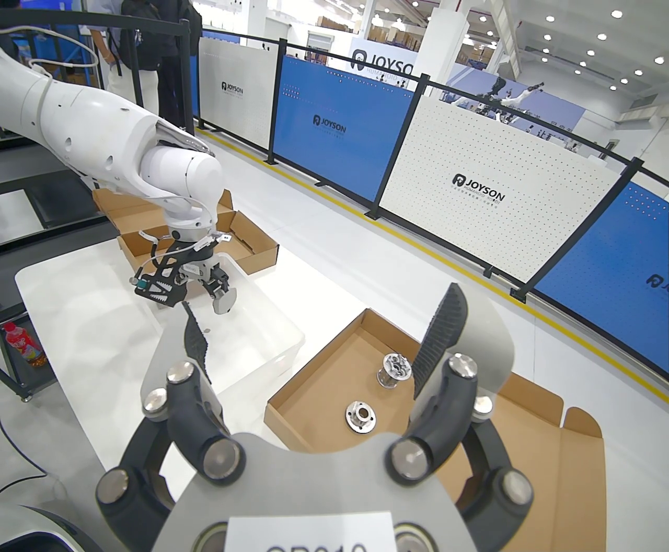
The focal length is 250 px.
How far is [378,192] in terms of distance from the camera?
2.13 metres

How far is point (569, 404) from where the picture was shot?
124.5cm

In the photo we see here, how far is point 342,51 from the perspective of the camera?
12.057 ft

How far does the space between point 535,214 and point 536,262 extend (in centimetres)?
33.9

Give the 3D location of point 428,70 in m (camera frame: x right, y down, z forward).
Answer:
(1.205, -2.450, 2.784)

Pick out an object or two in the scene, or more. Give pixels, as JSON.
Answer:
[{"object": "clear plastic tub", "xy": [277, 354]}]

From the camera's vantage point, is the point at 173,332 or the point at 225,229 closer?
the point at 173,332

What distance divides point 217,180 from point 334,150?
2.13m

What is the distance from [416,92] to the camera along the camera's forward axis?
165.4cm

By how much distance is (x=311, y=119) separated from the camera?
2.26 metres

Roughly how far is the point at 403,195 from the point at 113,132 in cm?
199.9

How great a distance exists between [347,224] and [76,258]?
176.6 centimetres

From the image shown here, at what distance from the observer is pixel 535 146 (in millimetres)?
1408

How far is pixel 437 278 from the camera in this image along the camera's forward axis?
182.1 cm

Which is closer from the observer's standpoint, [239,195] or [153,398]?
[153,398]

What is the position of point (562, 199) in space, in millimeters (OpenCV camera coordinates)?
(1433, -484, 1431)

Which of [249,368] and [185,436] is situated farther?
[249,368]

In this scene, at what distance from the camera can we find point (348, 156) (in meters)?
2.19
